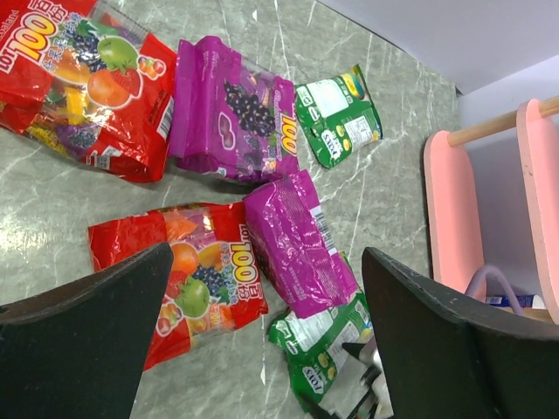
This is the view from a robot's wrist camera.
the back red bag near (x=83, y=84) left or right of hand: Left.
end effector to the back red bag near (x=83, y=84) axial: 0.187 metres.
